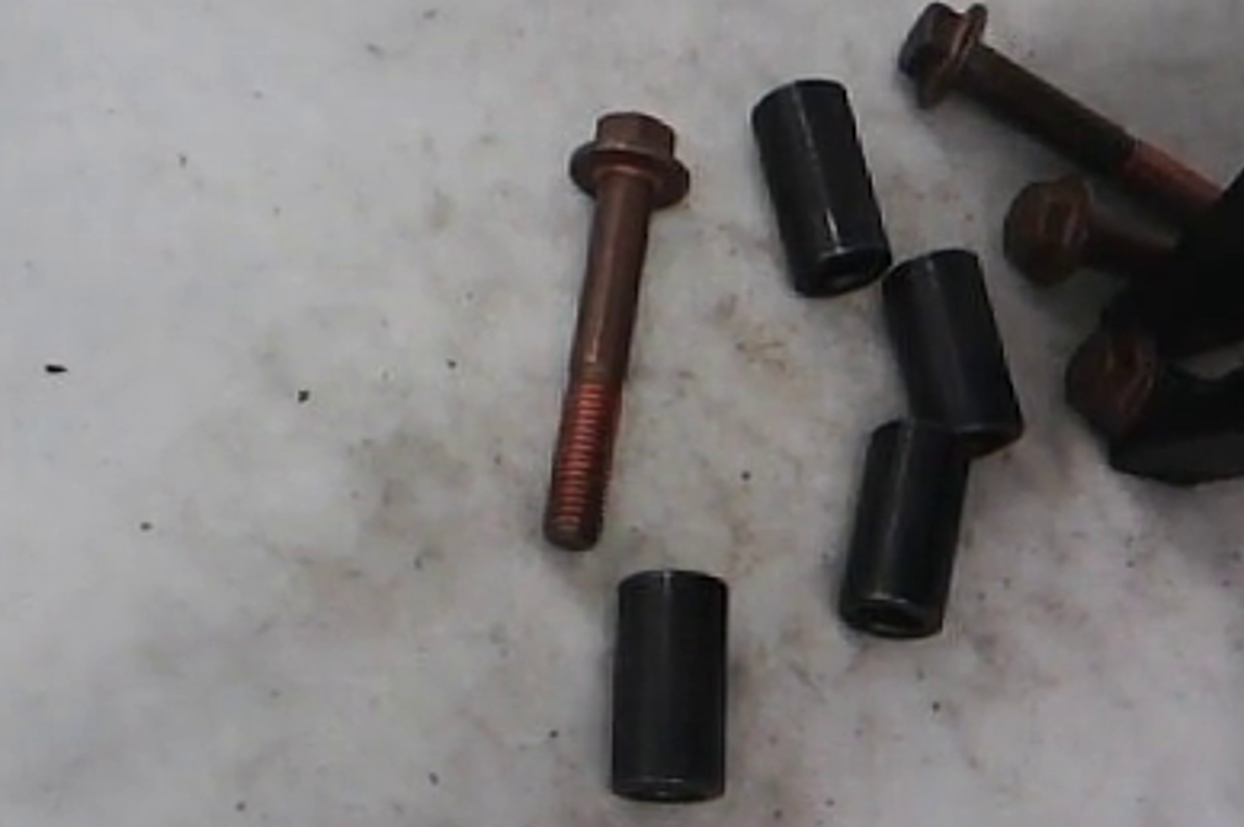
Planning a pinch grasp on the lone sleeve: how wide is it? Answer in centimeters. ~1.8 cm.
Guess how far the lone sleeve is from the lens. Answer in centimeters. ~23.7 cm.
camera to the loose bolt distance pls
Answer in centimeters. ~25.7 cm.
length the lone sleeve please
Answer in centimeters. ~3.5 cm.
